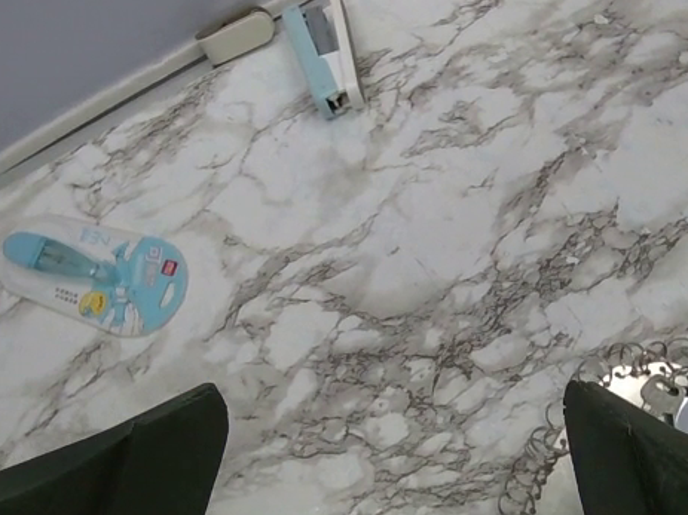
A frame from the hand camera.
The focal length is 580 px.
> Forward distance along the gripper's pointing direction, fingertips to the blue packet at (x=100, y=272)? Reply in plain English.
The along-axis distance from the fingertips to the blue packet at (x=100, y=272) works out to 24.1 centimeters.
> Range to the pale blue stapler at (x=321, y=51)? Reply in plain English.
Seen from the camera, the pale blue stapler at (x=321, y=51) lies at a depth of 45.5 centimeters.
> State whether the pale blue stapler at (x=321, y=51) appears left or right of the gripper. Reply in plain English.
In the photo, the pale blue stapler at (x=321, y=51) is found to the left of the gripper.
> To grab the blue packet at (x=100, y=272), do I steer left or right? Reply in plain English.
The side of the gripper that the blue packet at (x=100, y=272) is on is the left.
